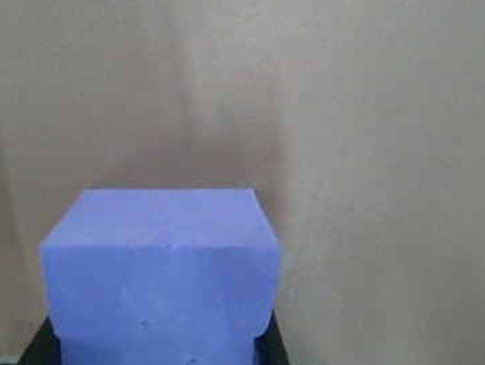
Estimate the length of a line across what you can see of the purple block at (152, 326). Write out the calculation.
True span ≈ 5.3 cm
Opposite edges: (54, 327), (265, 325)
Span in the image = √((265 − 54)² + (327 − 325)²) = 211 px
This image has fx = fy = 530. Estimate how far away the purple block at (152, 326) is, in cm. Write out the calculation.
Depth = focal length × true span ÷ span in the image = 530 × 5.3 ÷ 211 = 13.3 cm
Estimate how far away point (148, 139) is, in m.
0.18
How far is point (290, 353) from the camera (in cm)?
19.6
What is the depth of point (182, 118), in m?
0.18
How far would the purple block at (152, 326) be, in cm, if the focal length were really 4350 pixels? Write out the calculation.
Depth = focal length × true span ÷ span in the image = 4350 × 5.3 ÷ 211 = 109.3 cm
